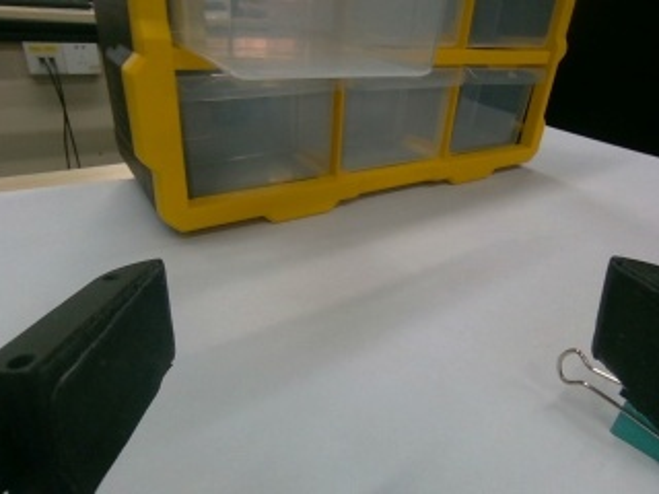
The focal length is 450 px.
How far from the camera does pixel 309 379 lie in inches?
7.96

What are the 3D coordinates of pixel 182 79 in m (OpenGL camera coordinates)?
(-0.085, 0.097, -0.259)

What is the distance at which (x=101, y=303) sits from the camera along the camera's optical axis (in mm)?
73

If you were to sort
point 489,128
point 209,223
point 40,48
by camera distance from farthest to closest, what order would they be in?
point 40,48 > point 489,128 > point 209,223

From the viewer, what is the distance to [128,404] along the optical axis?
7.4 centimetres

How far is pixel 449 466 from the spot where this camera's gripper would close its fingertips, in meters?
0.099

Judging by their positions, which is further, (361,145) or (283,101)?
(361,145)

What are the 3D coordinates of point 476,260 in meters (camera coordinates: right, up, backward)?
(0.101, -0.009, -0.304)

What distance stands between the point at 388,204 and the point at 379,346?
17.9cm

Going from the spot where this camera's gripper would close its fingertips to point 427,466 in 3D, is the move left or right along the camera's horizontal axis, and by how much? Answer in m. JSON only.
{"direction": "right", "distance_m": 0.025}

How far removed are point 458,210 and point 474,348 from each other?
0.175 metres

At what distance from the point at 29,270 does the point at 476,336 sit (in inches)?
10.19

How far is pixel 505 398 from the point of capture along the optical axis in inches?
7.81

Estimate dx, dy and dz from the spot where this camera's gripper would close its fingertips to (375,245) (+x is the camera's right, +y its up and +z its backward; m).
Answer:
(0.021, 0.008, -0.203)

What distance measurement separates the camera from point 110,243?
0.973 feet

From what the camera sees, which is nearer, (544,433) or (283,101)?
(544,433)

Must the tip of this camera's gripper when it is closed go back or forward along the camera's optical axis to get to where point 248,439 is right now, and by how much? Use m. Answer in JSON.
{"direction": "forward", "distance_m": 0.060}

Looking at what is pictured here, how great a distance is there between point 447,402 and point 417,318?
0.060 meters

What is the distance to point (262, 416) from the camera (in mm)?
183

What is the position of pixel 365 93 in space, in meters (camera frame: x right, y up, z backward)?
(0.028, 0.118, -0.344)

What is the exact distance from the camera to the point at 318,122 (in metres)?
0.332

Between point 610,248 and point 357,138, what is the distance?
0.211m

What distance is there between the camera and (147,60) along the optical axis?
24.1 centimetres

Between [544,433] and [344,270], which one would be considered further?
[344,270]

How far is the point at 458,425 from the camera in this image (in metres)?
0.184

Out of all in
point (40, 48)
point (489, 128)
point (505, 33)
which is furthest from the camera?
point (40, 48)

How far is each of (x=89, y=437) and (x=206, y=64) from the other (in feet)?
0.778
